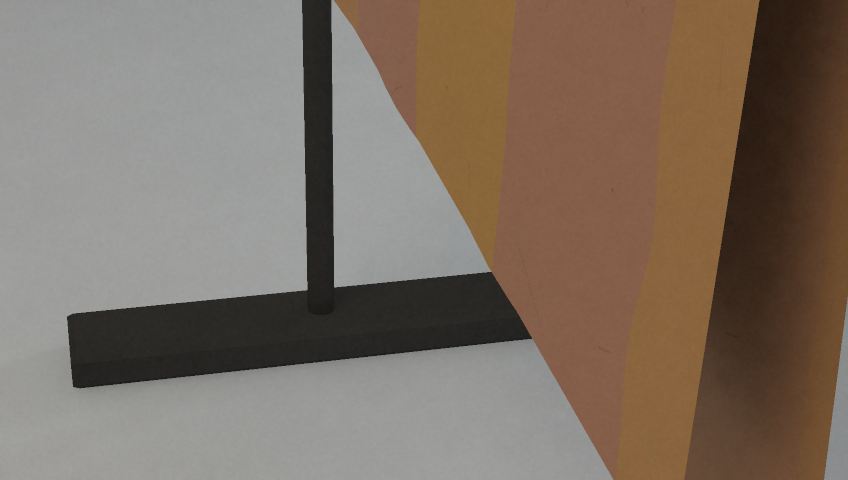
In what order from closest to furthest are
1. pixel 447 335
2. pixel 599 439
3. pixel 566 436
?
pixel 599 439, pixel 566 436, pixel 447 335

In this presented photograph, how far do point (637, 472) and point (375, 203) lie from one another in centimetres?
41.6

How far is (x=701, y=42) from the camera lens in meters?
0.17

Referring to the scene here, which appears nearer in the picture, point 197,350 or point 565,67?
point 565,67

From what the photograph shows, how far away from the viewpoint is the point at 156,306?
1.681 ft

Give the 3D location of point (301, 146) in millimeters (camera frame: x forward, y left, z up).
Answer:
(657, 51, 39)

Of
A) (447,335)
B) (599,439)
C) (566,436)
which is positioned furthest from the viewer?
(447,335)

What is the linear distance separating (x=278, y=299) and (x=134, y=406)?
0.205 ft

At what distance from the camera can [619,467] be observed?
0.675 feet

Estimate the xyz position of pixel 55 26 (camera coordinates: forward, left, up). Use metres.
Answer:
(0.781, 0.181, 0.105)

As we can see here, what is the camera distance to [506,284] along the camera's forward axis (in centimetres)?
25.2

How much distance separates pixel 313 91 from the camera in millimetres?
474

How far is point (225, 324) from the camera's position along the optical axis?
503mm

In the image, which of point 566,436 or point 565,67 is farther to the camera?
point 566,436

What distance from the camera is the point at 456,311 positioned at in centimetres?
51.3

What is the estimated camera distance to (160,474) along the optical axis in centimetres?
45.1

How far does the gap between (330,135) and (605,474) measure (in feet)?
0.43

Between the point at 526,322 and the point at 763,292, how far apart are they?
0.05 metres

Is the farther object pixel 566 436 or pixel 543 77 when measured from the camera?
pixel 566 436

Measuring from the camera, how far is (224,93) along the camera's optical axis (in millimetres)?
707

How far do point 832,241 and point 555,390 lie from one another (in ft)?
1.04

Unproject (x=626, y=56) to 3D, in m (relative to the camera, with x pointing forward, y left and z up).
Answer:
(0.195, -0.025, 0.023)

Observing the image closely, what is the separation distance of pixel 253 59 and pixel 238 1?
8.5 centimetres
